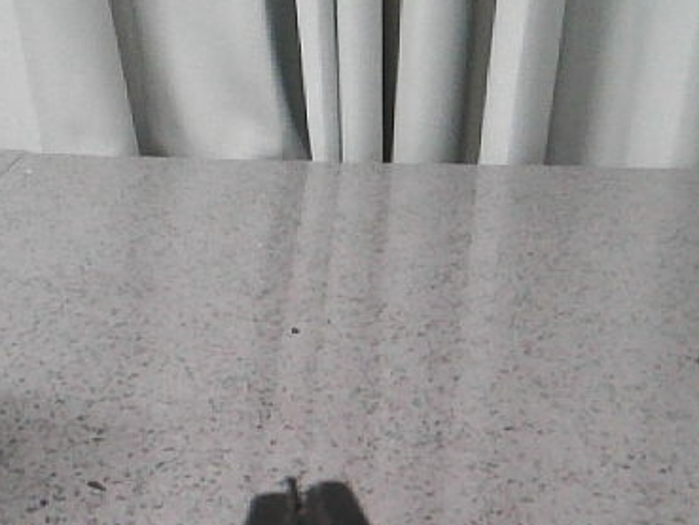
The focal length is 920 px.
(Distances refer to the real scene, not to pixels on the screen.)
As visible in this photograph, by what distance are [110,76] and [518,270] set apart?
305 millimetres

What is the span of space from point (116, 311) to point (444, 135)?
0.32 metres

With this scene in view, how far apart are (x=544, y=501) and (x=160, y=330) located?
0.545 ft

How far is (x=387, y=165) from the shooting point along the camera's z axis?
59.3 centimetres

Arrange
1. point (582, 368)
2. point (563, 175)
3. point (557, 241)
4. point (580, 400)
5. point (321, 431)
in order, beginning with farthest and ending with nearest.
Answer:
point (563, 175), point (557, 241), point (582, 368), point (580, 400), point (321, 431)

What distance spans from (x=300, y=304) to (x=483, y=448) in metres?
0.12

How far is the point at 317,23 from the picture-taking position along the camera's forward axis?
583mm

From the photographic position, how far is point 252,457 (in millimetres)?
284

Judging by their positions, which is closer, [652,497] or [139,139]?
[652,497]

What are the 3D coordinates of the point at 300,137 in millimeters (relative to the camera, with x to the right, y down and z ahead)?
(-34, -85, 639)

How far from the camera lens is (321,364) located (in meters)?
0.34

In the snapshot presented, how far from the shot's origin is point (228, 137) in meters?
0.64

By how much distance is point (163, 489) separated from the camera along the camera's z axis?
0.27 m

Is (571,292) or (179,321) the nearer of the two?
(179,321)

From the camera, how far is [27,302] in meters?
0.38

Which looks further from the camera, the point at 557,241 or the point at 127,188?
the point at 127,188

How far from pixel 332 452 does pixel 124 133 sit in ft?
1.25

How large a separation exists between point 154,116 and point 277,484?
41.5 centimetres

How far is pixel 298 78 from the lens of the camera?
0.62 metres

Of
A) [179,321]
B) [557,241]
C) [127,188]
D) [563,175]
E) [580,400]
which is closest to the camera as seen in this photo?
[580,400]

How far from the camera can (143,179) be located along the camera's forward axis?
54.6 centimetres

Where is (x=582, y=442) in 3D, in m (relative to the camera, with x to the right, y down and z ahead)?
(0.075, 0.058, 0.302)

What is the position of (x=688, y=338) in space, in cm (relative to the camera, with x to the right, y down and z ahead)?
(13.5, 3.1, 37.8)
